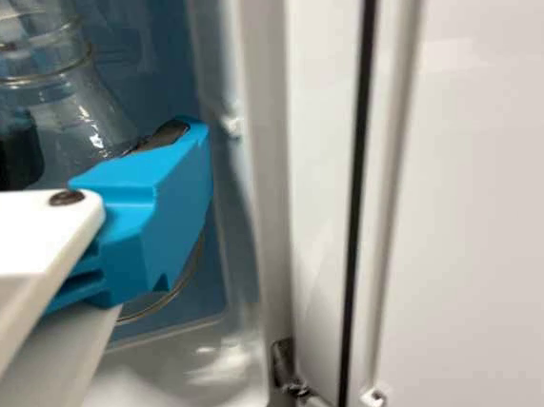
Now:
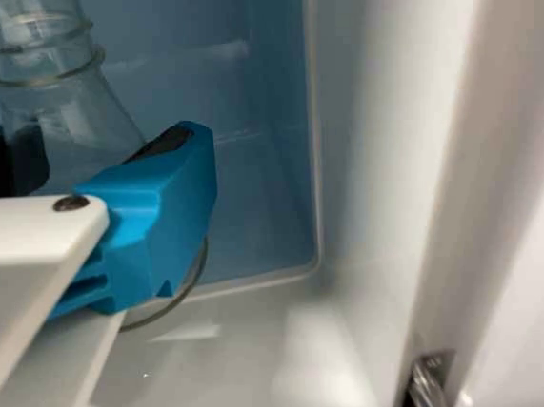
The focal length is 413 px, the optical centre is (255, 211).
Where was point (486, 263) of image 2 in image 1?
[290, 283]
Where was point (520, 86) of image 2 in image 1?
[280, 206]
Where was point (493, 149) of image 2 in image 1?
[277, 230]
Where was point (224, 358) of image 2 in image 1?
[164, 377]
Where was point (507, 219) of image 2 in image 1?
[291, 260]
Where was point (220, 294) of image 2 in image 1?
[161, 336]
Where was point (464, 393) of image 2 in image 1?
[296, 360]
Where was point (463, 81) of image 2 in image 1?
[259, 205]
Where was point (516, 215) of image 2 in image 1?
[294, 258]
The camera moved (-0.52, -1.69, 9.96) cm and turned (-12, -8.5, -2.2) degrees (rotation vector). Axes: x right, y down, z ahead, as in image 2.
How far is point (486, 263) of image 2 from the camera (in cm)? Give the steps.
In image 1: (290, 283)
Lens distortion: small
With the camera's turn undone = (290, 283) rotated by (12, 8.5, 2.2) degrees = (351, 199)
Shift in x = 351 - 486 = -135 px
Pixels from centre = 351 - 255 = 96 px
Depth = (focal length * move right - pixels from centre * move ahead) / shift = (413 * (-0.52) - 96 * 9.96) / (-135) = (-214.76 - 956.16) / (-135) = -1170.92 / (-135) = 8.7 cm
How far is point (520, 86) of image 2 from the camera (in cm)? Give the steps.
In image 1: (280, 206)
Lens distortion: small
With the camera's turn undone = (280, 206) rotated by (12, 8.5, 2.2) degrees = (346, 119)
Shift in x = 346 - 520 = -174 px
Pixels from centre = 346 - 255 = 91 px
Depth = (focal length * move right - pixels from centre * move ahead) / shift = (413 * (-0.52) - 91 * 9.96) / (-174) = (-214.76 - 906.36) / (-174) = -1121.12 / (-174) = 6.4 cm
